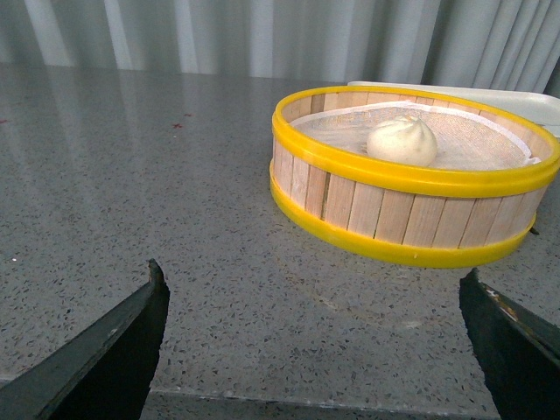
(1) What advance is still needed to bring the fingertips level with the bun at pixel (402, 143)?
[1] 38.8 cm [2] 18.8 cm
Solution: [2]
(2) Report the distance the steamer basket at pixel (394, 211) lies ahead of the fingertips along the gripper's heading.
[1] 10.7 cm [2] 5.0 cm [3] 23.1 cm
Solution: [1]
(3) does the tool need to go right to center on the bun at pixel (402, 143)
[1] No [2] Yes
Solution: [2]
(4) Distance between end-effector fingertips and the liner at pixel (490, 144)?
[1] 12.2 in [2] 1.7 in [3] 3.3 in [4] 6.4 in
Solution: [1]
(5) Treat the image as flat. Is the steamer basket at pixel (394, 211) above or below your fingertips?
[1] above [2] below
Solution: [1]
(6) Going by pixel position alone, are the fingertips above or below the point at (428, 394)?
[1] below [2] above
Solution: [2]
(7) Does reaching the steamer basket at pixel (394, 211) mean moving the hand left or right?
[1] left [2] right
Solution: [2]
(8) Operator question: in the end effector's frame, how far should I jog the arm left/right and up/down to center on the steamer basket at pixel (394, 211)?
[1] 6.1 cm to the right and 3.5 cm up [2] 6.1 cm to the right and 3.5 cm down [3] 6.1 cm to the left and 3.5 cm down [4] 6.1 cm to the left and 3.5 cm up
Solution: [2]
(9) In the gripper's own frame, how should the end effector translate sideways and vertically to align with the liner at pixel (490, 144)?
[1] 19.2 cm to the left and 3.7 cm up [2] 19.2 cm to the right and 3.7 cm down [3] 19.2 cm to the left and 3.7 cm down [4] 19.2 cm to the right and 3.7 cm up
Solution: [2]
